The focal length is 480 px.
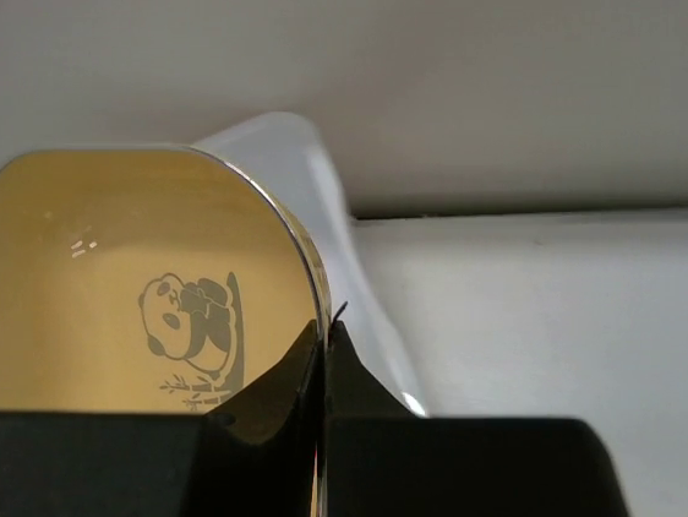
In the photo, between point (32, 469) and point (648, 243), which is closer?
point (32, 469)

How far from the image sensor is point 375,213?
52.5 centimetres

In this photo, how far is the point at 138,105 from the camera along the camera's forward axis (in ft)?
1.311

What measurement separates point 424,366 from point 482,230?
0.147m

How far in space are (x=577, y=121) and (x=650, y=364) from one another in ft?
0.671

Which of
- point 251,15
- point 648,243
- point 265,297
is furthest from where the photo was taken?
point 648,243

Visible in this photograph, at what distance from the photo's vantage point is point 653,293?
1.334 feet

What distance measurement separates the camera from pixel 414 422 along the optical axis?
3.2 cm

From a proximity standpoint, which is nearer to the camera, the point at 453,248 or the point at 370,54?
the point at 370,54

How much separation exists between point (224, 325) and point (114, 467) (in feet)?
0.493

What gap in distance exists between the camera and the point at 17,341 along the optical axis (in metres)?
0.178

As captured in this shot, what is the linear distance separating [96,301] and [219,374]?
58 millimetres

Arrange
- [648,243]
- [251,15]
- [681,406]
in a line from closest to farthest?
[251,15]
[681,406]
[648,243]

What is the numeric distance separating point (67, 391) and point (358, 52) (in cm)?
26.8

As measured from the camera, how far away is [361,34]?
31.8 centimetres

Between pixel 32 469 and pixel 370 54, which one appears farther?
pixel 370 54

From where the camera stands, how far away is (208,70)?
0.358 meters

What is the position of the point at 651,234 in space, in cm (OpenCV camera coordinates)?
(27.9, -2.2, 42.9)

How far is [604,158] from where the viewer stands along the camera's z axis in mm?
406

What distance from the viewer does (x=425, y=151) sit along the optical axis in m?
0.423

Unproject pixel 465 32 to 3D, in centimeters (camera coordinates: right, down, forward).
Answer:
(7.8, -14.4, 30.9)

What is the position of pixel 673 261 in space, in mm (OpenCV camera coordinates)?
(289, 3, 414)

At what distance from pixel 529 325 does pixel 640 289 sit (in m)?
0.100
